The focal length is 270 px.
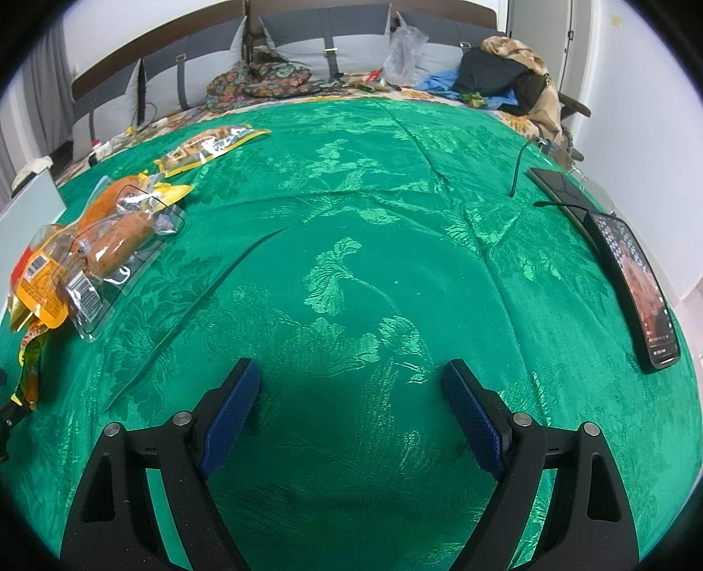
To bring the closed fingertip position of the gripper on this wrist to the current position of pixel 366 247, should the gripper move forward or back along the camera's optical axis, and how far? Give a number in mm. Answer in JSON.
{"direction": "forward", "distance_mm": 40}

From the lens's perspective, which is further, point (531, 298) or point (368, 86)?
point (368, 86)

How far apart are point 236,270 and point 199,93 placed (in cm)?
124.6

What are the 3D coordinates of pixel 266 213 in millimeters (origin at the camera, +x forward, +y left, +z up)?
(195, 62, 60)

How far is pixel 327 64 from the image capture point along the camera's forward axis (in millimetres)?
846

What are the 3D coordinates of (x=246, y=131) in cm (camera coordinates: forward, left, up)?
(28.9, 13.0, 20.7)

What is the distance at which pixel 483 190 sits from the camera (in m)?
0.22

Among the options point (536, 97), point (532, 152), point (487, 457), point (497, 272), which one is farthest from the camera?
point (536, 97)

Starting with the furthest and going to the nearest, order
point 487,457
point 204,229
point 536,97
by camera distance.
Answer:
point 536,97, point 204,229, point 487,457

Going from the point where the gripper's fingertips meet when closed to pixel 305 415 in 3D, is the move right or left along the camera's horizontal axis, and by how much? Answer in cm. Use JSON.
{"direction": "left", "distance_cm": 1.9}

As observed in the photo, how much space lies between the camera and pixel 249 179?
0.757 ft

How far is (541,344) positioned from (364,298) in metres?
0.11

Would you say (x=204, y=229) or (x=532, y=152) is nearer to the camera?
(x=204, y=229)

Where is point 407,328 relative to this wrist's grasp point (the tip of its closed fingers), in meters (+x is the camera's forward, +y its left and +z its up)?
(0.005, -0.029, 0.018)

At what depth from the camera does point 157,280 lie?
156 mm

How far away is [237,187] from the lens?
0.22 meters

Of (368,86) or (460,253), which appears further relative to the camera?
(368,86)

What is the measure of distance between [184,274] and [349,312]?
0.375ft

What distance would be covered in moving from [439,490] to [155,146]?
59.9 cm

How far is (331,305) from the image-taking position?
0.470 feet

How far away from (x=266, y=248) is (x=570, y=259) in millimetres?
234

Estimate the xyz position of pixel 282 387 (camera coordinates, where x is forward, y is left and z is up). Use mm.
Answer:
(117, 30, -43)

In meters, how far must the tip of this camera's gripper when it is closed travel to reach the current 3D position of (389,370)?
0.02

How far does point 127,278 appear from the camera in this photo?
15.0 centimetres

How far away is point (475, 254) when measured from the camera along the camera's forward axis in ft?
0.54

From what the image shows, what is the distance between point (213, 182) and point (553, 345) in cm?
31.2

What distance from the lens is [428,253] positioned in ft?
0.54
